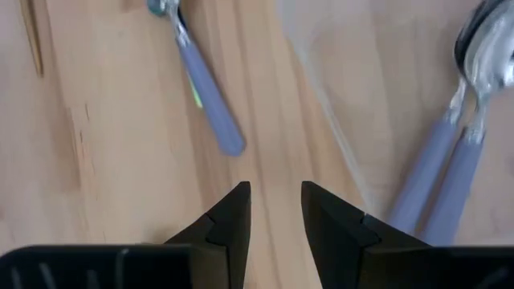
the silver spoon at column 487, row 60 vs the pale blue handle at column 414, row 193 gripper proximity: The pale blue handle.
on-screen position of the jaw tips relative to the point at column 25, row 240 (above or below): Above.
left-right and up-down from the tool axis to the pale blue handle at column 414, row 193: 9.1 cm to the right, 3.1 cm down.
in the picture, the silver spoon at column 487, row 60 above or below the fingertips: Above.
